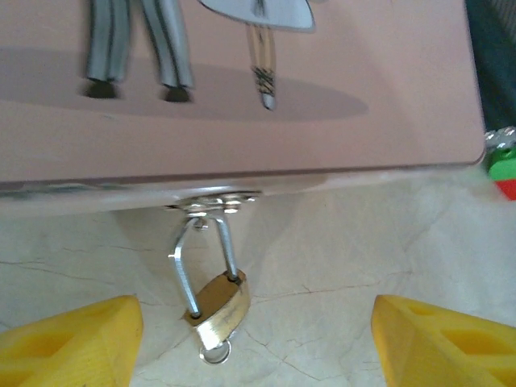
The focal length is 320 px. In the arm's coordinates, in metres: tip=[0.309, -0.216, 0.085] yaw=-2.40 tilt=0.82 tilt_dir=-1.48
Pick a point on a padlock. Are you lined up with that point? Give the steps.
Padlock: at (219, 305)
Spot straight below the gripper: (201, 297)
Offset right in the image ≈ 0.007 m
Offset up in the image ≈ -0.003 m
Image right, in the arm's axes = (cos(yaw), sin(yaw)) = (cos(-2.40), sin(-2.40)) = (-0.737, -0.675)
Image up, in the arm's axes = (-sin(yaw), cos(yaw)) = (0.675, -0.737)
Move = offset right · image right + offset up · image up = 0.007 · (-0.737, -0.675) + (-0.003) · (0.675, -0.737) = (-0.007, -0.003) m
Target = tip + move = (0.309, -0.216) + (-0.007, -0.003) = (0.302, -0.219) m
Length of the move = √((-0.007)² + (-0.003)²) = 0.008 m
Lined up (within 0.02 m)? 0.008 < 0.02, so yes
